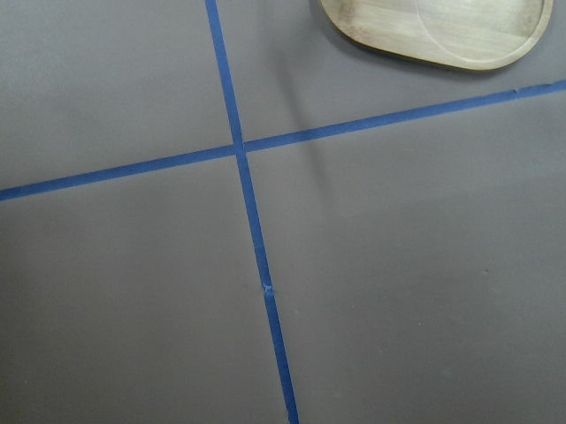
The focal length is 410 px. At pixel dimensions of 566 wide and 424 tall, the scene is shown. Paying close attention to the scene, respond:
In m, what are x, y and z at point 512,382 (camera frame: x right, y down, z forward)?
(0.216, 0.158, 0.386)

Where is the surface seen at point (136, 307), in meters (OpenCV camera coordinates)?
(-0.135, 0.086, 0.379)

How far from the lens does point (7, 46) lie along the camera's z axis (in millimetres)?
375

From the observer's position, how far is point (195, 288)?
380 millimetres

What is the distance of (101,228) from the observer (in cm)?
37.8

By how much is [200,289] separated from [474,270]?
256mm

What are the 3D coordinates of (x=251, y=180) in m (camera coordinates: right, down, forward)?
(-0.029, -0.031, 0.381)

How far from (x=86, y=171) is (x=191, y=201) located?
10.0 centimetres

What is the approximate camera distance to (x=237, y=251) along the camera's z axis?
1.249 ft

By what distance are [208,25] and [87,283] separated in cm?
26.3

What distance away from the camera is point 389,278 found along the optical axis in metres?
0.384

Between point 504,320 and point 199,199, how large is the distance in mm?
307

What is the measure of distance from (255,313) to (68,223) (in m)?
0.190

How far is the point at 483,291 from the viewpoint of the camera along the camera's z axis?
386 mm

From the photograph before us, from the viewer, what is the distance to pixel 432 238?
38.5 centimetres

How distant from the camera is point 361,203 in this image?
0.383m

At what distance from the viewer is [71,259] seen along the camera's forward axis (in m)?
0.378

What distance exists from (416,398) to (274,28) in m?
0.369
